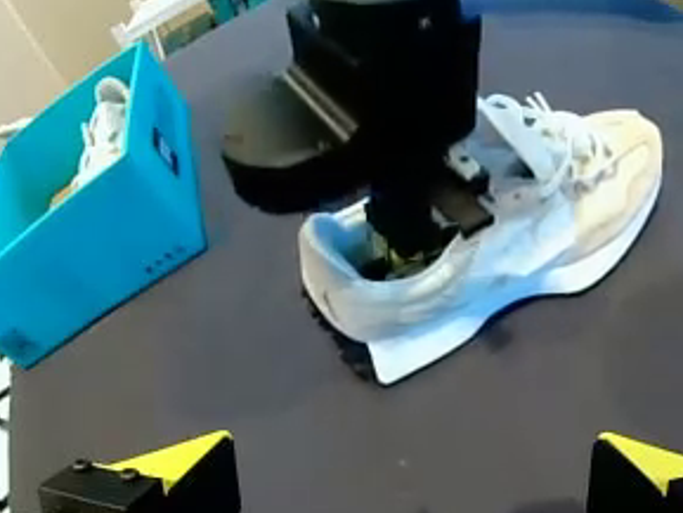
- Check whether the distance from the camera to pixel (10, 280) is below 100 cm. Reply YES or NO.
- YES.
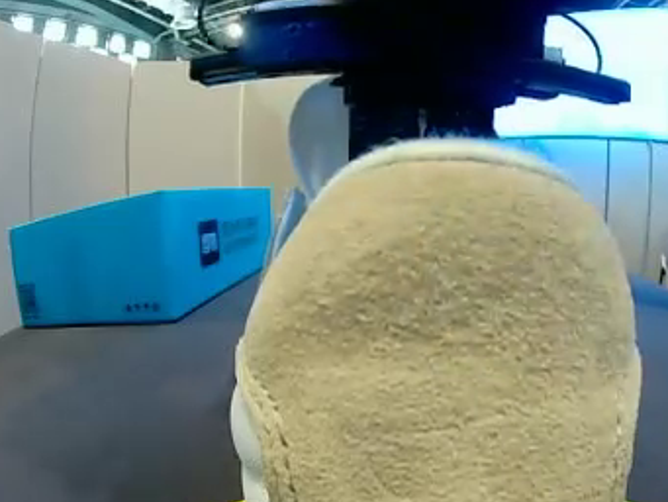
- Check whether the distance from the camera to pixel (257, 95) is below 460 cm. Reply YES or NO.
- YES.
